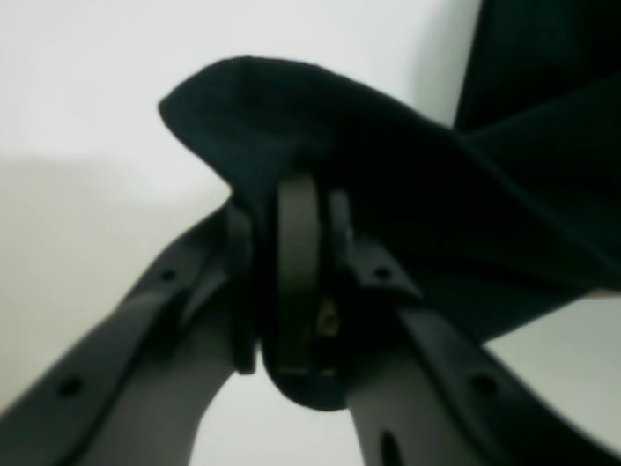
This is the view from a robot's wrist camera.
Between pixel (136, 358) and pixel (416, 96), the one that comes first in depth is pixel (136, 358).
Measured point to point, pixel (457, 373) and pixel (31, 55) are 21 cm apart.
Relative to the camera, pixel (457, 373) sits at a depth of 7 cm.
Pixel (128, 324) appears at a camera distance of 7 cm.
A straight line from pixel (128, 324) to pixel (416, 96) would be 14 cm long.
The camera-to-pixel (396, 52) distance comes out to 18 cm.
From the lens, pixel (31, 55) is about 20 cm away.
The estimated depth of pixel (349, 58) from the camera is 18 cm.
